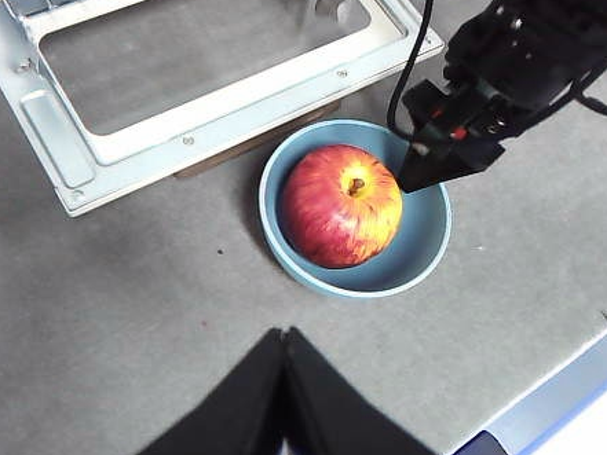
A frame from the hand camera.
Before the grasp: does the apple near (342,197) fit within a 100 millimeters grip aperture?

yes

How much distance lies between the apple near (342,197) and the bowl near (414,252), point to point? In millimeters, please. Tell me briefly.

About 64 millimeters.

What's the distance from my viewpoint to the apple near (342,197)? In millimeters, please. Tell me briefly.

366 millimeters or so.

